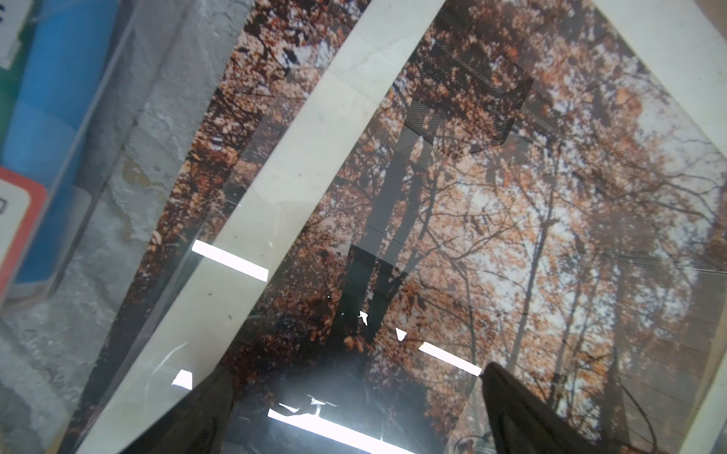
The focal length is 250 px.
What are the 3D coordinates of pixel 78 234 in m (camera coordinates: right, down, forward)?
(-0.099, 0.000, 0.090)

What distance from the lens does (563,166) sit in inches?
5.08

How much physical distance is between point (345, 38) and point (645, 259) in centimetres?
19.1

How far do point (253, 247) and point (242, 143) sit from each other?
0.038 meters

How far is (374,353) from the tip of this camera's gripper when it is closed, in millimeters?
21

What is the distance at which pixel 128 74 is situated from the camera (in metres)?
0.092

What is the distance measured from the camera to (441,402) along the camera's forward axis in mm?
120

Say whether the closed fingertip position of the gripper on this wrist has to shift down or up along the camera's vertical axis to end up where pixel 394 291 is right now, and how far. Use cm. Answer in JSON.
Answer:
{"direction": "up", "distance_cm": 2.6}

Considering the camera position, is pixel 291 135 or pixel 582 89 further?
pixel 582 89

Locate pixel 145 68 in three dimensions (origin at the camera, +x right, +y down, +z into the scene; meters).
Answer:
(-0.077, -0.057, 0.093)

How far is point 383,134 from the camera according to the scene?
11.1cm

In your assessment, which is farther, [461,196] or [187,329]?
[461,196]

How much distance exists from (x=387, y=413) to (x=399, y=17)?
0.534 ft

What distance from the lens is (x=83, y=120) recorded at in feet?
0.271

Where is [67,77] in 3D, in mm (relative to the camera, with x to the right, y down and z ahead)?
(-89, -45, 78)

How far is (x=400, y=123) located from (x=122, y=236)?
0.383ft

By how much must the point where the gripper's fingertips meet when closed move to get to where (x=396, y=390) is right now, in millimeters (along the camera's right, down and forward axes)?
(19, 16, 21)

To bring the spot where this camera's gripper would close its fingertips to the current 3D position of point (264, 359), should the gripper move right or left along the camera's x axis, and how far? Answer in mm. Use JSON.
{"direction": "left", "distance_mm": 37}

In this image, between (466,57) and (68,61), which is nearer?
(68,61)

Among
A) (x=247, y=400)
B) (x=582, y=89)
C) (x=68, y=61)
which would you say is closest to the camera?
(x=68, y=61)

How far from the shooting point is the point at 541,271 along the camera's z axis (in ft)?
0.422

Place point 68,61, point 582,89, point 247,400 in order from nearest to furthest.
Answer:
point 68,61
point 247,400
point 582,89

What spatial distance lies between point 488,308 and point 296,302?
0.090m

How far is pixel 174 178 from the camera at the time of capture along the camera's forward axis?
97mm

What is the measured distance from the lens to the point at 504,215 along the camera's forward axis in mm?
123

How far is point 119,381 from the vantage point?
9.4 cm

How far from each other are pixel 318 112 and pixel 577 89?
0.132 meters
